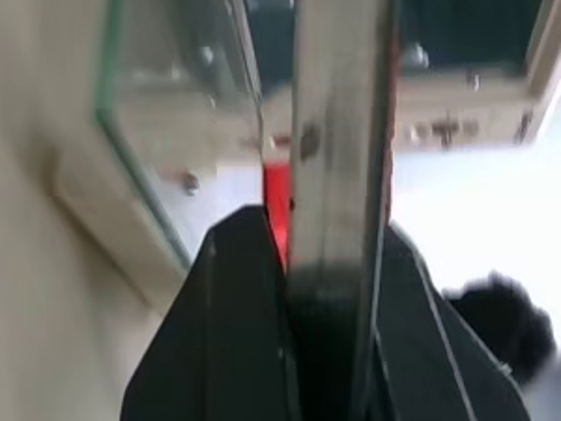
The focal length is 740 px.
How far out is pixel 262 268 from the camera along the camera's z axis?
0.241ft

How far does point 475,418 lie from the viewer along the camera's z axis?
0.206ft

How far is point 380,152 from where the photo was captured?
0.062 meters

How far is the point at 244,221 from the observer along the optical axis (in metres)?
0.081

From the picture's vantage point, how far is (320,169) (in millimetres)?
66

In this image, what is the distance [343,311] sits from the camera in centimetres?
6.5

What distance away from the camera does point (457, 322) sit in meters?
0.072

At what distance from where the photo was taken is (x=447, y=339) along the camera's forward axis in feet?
0.224

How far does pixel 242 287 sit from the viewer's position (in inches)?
2.80
